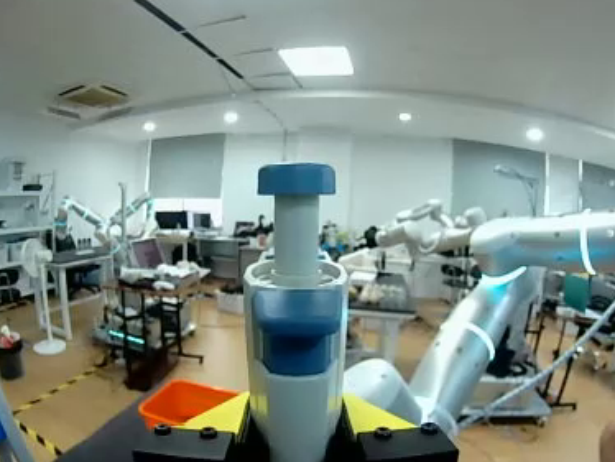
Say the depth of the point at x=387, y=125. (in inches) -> In this image, the depth of the point at x=387, y=125 is roughly 188.5 inches.
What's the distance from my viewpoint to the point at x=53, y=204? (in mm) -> Looking through the camera, the point at x=53, y=204 is about 3956 millimeters away.
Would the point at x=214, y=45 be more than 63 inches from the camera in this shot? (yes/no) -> yes
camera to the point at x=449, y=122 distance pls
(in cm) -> Measured from the camera, the point at x=449, y=122 is 419.3 centimeters away.
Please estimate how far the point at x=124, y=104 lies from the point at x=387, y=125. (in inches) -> The distance separating the point at x=124, y=104 and the point at x=387, y=125 is roughly 141.9 inches.
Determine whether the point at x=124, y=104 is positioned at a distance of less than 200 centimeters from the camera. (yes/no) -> no
